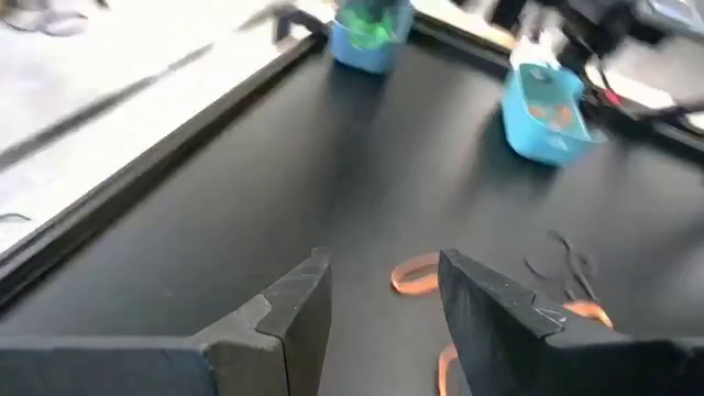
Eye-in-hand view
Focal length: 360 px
the raised rail at pixel [153, 177] side relative to gripper (left/right) = left
depth reading for the raised rail at pixel [153, 177] (millimetres) = 337
